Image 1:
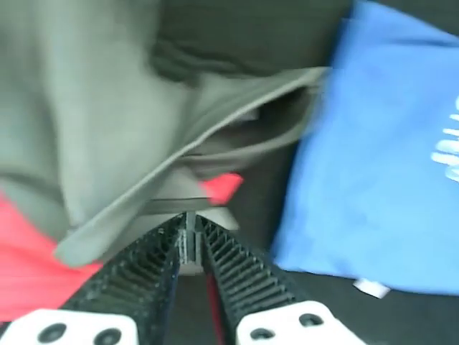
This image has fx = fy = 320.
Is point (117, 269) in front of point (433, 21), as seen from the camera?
Yes
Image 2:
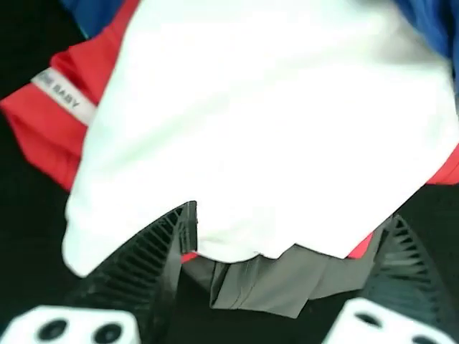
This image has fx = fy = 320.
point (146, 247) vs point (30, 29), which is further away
point (30, 29)
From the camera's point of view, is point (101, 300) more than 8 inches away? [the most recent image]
No
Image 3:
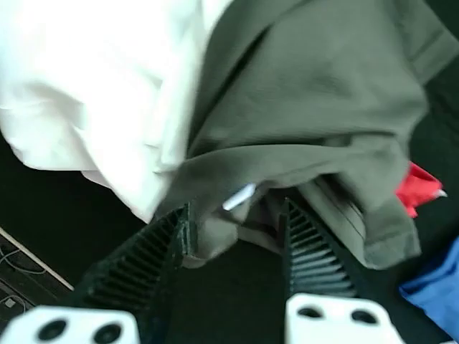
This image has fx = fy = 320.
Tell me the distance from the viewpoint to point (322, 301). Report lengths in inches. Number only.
3.1
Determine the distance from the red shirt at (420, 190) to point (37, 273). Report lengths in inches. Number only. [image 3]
12.6
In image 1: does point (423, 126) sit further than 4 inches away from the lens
Yes
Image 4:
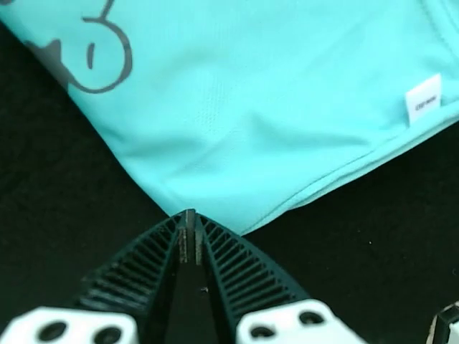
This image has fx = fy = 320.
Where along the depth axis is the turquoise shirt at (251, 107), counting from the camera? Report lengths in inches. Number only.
6.0
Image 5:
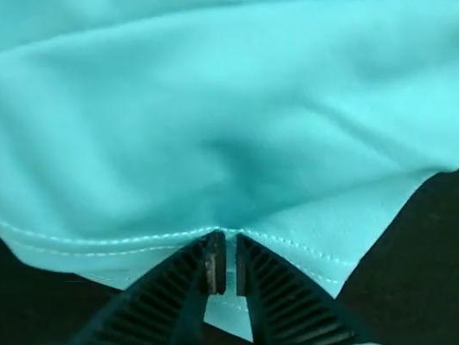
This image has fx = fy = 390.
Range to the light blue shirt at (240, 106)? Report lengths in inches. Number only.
4.4
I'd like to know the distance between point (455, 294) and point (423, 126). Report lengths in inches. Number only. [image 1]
4.4
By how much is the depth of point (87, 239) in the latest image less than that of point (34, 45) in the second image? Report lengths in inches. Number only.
3.4
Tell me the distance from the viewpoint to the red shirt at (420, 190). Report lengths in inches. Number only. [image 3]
8.9
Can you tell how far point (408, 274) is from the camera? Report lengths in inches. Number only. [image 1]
8.3
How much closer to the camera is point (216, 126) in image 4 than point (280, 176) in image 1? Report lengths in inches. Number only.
2.7
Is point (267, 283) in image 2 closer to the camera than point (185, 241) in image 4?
No
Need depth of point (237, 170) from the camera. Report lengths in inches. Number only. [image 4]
6.0
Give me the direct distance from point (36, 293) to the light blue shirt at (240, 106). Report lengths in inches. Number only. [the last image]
3.9
